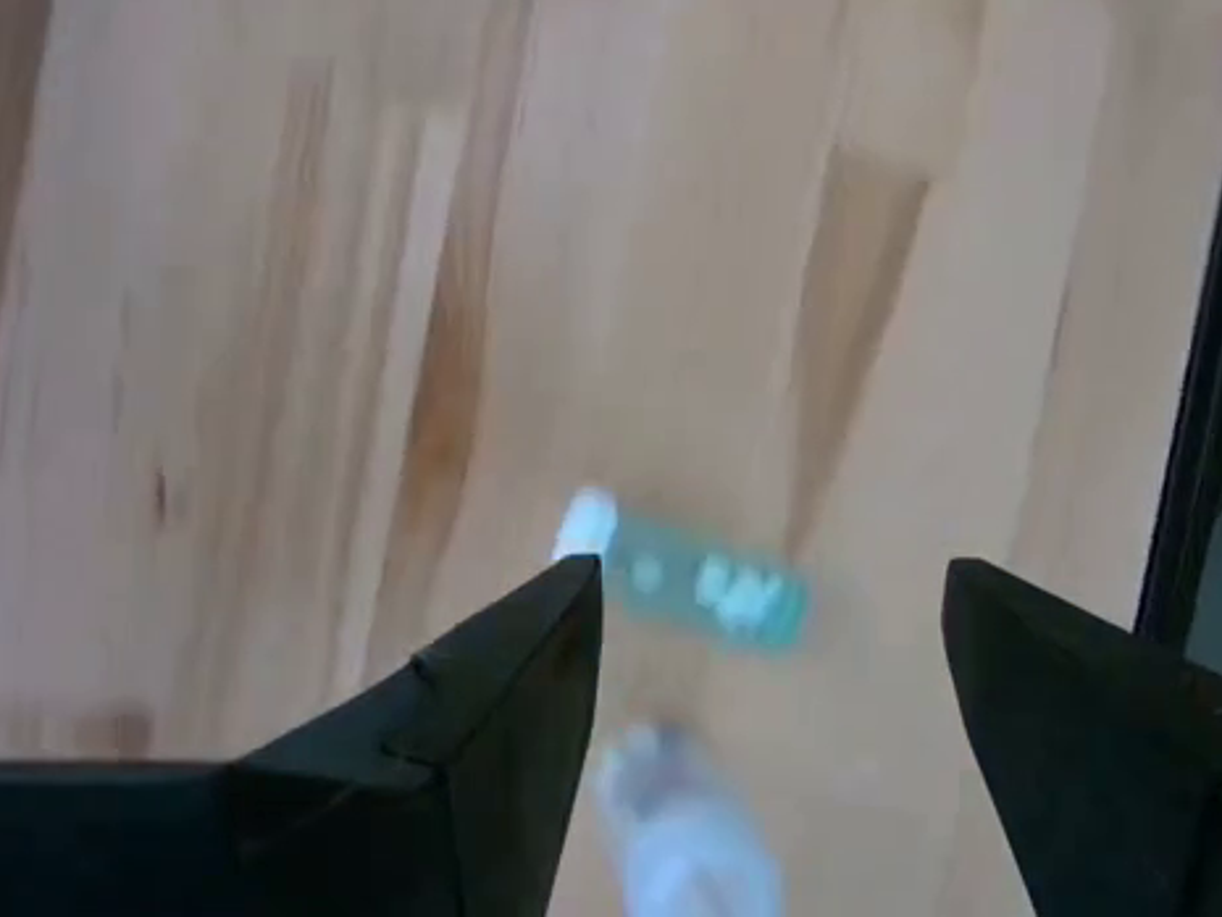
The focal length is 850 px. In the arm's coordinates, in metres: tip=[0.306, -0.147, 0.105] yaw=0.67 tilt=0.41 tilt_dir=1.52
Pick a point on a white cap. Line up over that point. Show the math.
White cap: at (592, 511)
Spot straight below the gripper: (628, 504)
Gap right in the image: about -0.009 m
Gap up in the image: about 0.000 m
Image right, in the arm's axes = (cos(yaw), sin(yaw)) = (cos(0.67), sin(0.67)) = (0.784, 0.621)
Image up, in the arm's axes = (-sin(yaw), cos(yaw)) = (-0.621, 0.784)
Move = gap right * image right + gap up * image up = -0.009 * (0.784, 0.621) + 0.000 * (-0.621, 0.784) = (-0.007, -0.006) m
Goal = tip + move = (0.306, -0.147) + (-0.007, -0.006) = (0.299, -0.153) m
Length of the move = sqrt((-0.007)^2 + (-0.006)^2) = 0.009 m
Lined up before the move (within 0.02 m)? 0.009 < 0.02, so yes
